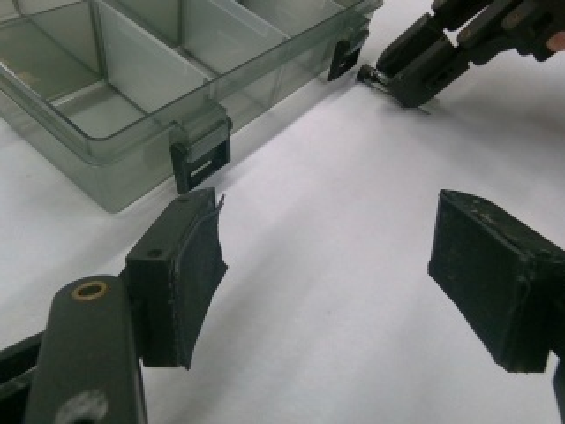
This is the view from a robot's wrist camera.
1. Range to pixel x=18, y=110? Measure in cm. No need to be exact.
The camera is 14 cm from pixel x=18, y=110.
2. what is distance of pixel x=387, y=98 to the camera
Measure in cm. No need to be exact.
Close to 23 cm.
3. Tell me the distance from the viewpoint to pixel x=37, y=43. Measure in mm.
Pixel x=37, y=43 sits about 146 mm away.
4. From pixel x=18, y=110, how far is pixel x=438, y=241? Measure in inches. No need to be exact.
About 6 in.
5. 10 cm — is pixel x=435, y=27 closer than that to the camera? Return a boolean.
false
